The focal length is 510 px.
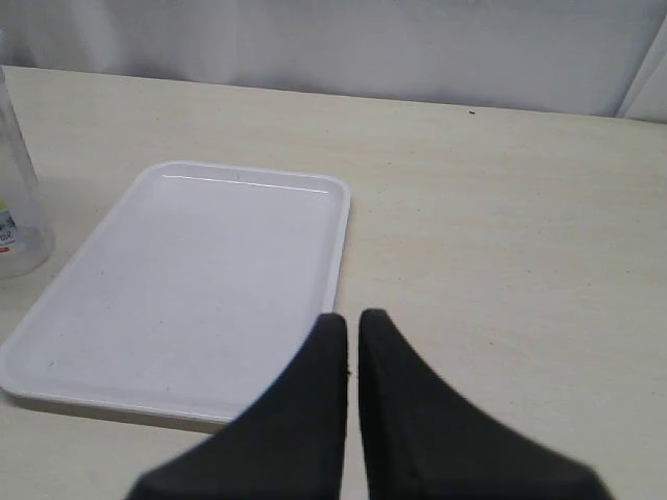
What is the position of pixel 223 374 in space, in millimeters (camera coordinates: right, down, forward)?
(-71, 93, 335)

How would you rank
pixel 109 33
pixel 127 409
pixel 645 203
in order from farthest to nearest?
pixel 109 33 → pixel 645 203 → pixel 127 409

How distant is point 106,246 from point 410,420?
40.8 cm

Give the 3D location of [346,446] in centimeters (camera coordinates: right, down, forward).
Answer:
(0.8, 12.7, 30.6)

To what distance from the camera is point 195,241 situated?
438 mm

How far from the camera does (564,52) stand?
2.054 ft

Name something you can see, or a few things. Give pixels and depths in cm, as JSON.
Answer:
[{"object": "tray", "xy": [188, 280], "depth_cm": 40.1}]

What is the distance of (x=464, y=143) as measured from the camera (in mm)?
605

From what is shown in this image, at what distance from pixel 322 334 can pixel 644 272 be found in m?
0.426

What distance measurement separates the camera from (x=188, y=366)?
339 millimetres

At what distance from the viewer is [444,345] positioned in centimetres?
36.3

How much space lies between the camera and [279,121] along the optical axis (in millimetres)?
632

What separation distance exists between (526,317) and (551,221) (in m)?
0.138

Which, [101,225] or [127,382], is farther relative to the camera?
[101,225]

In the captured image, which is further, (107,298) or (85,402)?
(107,298)

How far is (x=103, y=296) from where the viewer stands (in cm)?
38.4

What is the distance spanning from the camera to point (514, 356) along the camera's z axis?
14.10 inches

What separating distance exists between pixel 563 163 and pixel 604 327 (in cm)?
24.9
